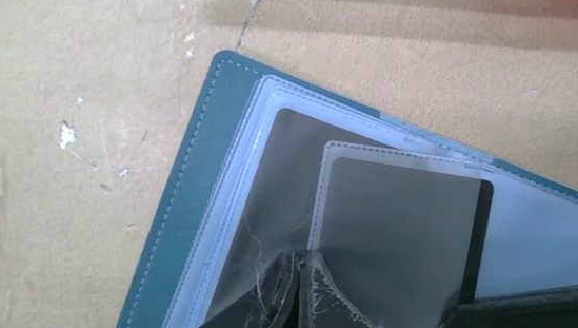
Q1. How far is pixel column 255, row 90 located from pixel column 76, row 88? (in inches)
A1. Around 2.4 in.

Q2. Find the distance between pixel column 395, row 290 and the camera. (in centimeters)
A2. Its depth is about 15.2 cm.

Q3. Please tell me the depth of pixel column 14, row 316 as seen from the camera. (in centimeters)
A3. 16.2 cm, roughly.

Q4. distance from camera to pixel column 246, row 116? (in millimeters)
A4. About 156 mm.

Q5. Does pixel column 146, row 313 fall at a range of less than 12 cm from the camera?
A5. No

